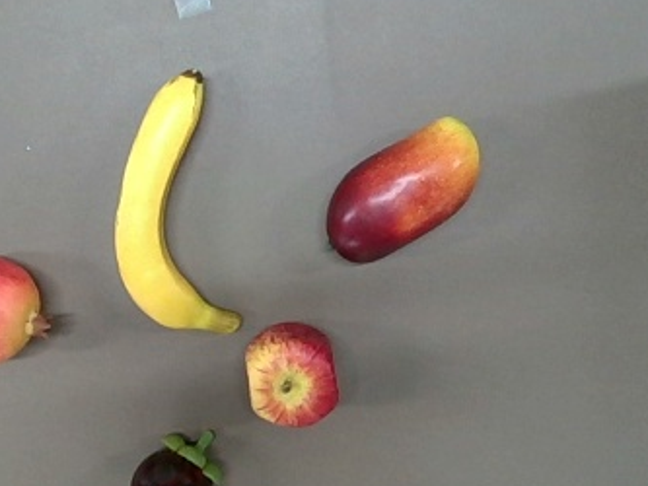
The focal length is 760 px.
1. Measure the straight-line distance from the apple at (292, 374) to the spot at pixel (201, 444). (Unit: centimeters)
about 11.0 cm
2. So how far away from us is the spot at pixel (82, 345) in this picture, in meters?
about 0.558 m
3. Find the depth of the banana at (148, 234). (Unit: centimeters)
about 51.4 cm
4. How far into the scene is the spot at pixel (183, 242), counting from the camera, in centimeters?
about 55.1 cm
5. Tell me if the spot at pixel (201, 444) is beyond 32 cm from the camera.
yep
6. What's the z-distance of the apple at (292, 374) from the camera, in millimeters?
about 508 mm
